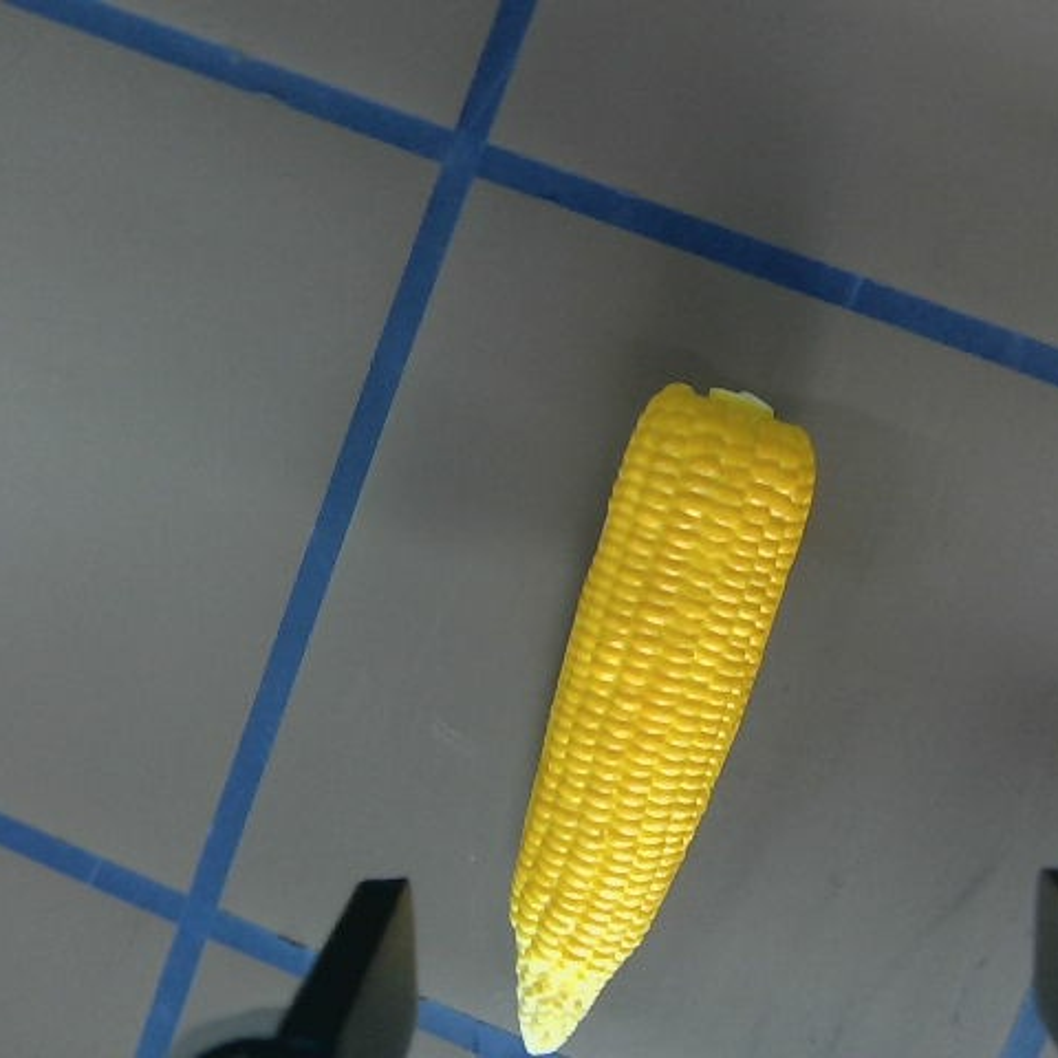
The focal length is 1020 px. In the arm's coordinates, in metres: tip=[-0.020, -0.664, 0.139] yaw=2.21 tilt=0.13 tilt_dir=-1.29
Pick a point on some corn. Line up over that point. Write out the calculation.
Corn: pixel (706, 519)
Spot straight below the gripper: (731, 738)
Offset right in the picture ≈ -0.005 m
Offset up in the picture ≈ 0.056 m
Picture right, in the arm's axes = (cos(yaw), sin(yaw)) = (cos(2.21), sin(2.21)) = (-0.597, 0.803)
Picture up, in the arm's axes = (-sin(yaw), cos(yaw)) = (-0.803, -0.597)
Move = offset right * picture right + offset up * picture up = -0.005 * (-0.597, 0.803) + 0.056 * (-0.803, -0.597) = (-0.042, -0.037) m
Target = tip + move = (-0.020, -0.664) + (-0.042, -0.037) = (-0.062, -0.701) m
Distance to move = sqrt((-0.042)^2 + (-0.037)^2) = 0.056 m
Already lined up (within 0.02 m)? 0.056 >= 0.02, so no
